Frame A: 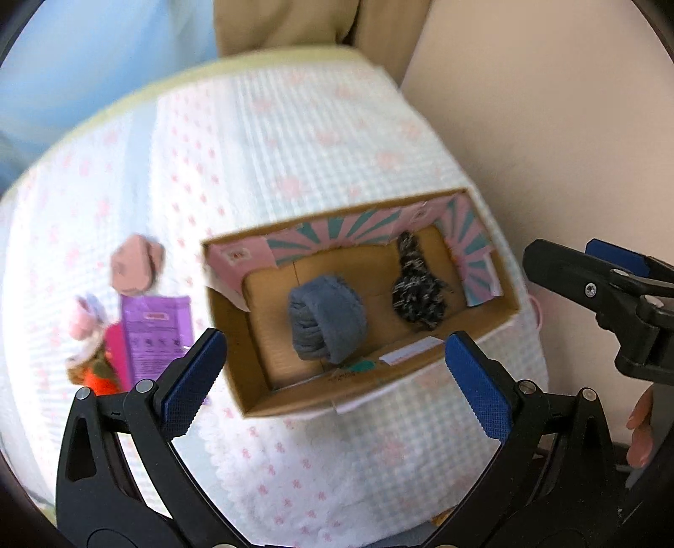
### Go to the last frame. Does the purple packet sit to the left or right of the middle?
Left

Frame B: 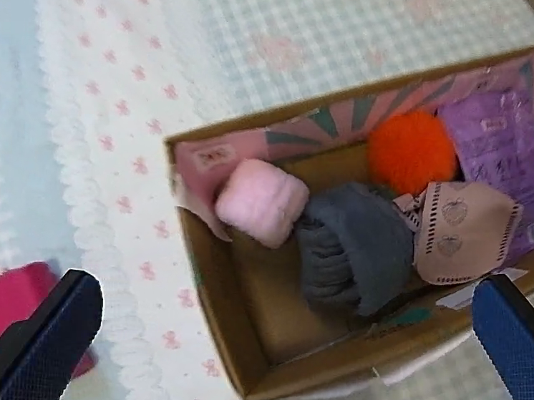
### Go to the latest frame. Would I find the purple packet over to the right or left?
Right

